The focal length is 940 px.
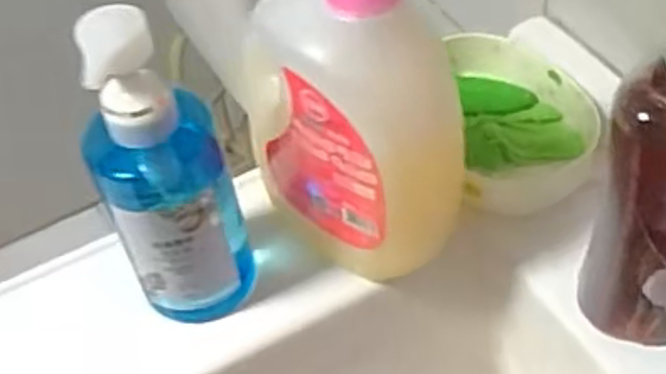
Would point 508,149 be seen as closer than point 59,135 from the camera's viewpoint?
Yes

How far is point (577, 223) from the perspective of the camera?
1.860 feet

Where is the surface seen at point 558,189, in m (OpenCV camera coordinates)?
(0.140, 0.002, 0.579)

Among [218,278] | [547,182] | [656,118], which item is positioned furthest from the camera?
[547,182]

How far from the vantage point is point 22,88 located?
1718mm

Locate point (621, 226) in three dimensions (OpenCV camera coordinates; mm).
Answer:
(144, 20, 465)

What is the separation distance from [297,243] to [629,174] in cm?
21.5

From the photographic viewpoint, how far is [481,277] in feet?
1.889

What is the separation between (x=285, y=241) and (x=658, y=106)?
249 mm

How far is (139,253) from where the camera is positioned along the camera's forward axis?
1.680 feet

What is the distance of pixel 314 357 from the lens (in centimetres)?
54.4

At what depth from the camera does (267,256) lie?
58.2 cm

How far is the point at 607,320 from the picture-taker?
0.513m

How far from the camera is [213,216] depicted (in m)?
0.494

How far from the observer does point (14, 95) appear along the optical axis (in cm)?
172.6

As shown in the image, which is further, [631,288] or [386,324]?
[386,324]

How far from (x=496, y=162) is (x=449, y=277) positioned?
0.086m

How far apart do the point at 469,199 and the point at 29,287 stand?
0.280 metres

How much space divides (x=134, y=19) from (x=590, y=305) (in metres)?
0.283

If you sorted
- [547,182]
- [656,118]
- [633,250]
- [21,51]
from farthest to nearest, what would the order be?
[21,51], [547,182], [633,250], [656,118]

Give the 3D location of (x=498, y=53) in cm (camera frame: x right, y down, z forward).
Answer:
(11.4, -9.2, 65.3)

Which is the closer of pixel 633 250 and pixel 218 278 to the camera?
pixel 633 250

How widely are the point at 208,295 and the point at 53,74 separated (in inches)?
49.82
